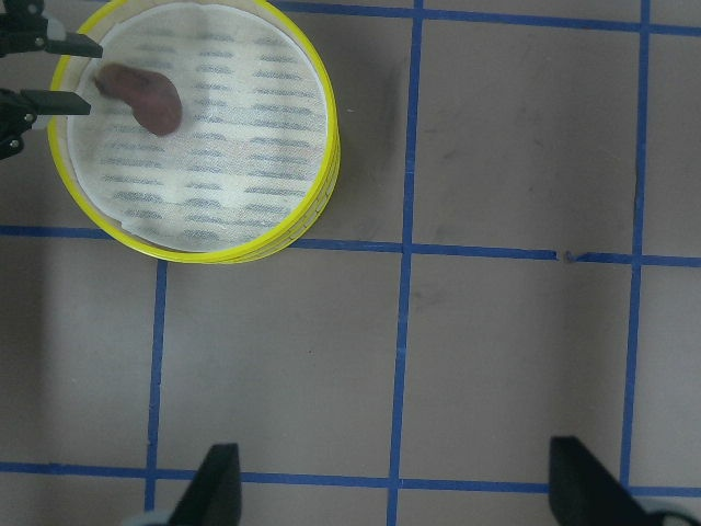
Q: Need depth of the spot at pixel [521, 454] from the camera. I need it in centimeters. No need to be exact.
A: 51
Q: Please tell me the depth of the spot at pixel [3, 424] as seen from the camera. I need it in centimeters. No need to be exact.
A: 50
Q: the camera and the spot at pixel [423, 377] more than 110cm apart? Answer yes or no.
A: No
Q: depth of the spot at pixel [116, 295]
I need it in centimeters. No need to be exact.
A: 50
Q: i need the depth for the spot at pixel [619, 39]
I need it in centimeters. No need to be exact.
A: 51
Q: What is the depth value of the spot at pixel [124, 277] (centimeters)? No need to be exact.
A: 50
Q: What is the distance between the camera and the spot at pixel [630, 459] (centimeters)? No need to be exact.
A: 52
